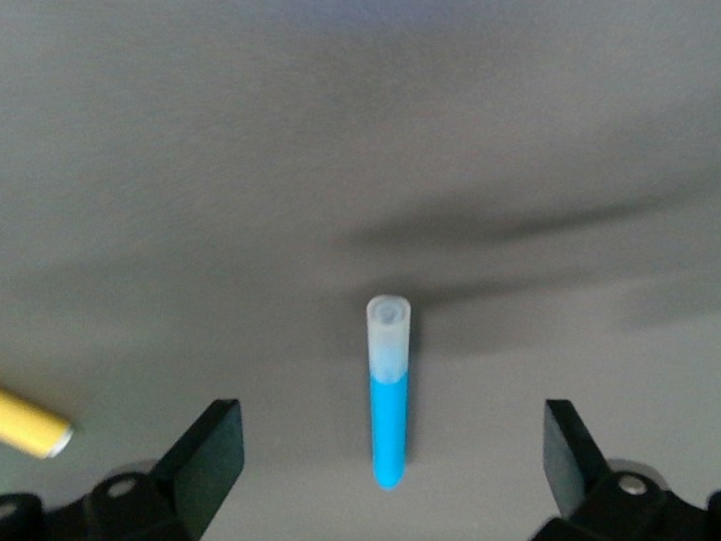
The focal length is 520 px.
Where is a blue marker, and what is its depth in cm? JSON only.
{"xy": [388, 313], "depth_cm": 17.8}
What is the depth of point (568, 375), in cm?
20.5
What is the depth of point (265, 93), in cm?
13.2
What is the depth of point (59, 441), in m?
0.254
